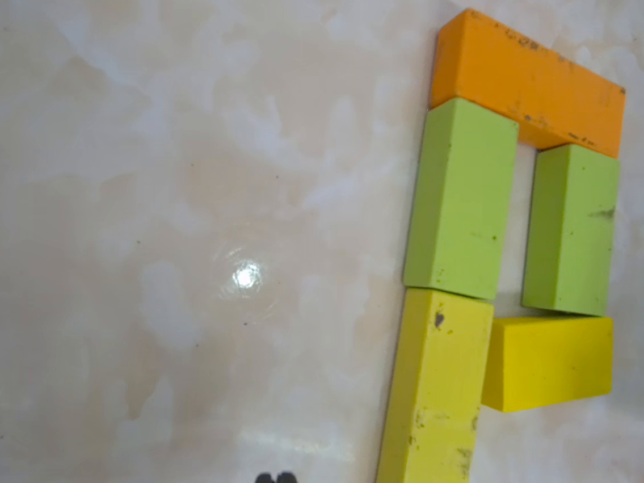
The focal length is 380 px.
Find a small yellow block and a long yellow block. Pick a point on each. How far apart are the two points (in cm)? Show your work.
Small yellow block: pixel (549, 361), depth ≈ 14.4 cm
Long yellow block: pixel (428, 441), depth ≈ 12.6 cm
Difference across the image ≈ 5.7 cm
Depth difference = 14.4 − 12.6 = 1.8 cm
Total distance = √(difference across the image² + depth difference²) = √(5.7² + 1.8²) = 6.0 cm
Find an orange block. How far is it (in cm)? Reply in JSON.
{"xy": [492, 68], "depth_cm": 13.1}
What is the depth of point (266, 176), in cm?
12.0
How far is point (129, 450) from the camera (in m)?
0.108
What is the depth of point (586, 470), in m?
0.174
